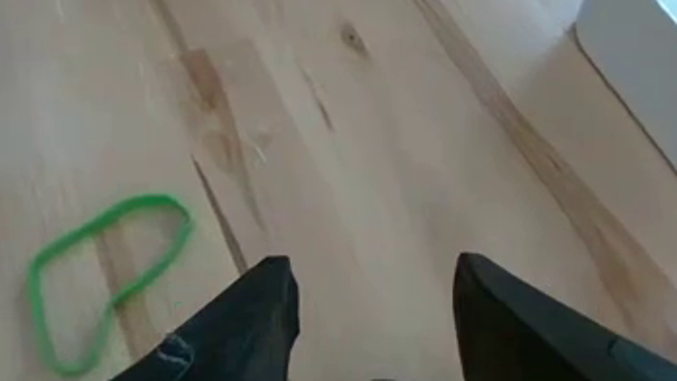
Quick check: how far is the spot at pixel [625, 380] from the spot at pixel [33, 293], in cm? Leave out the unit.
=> 20
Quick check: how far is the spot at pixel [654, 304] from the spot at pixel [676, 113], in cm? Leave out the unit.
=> 7
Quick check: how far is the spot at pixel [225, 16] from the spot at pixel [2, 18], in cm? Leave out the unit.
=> 10
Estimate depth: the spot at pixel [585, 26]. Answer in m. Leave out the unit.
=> 0.27
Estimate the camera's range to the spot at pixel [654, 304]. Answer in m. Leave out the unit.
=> 0.23
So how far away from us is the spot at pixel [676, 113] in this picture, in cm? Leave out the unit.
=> 24
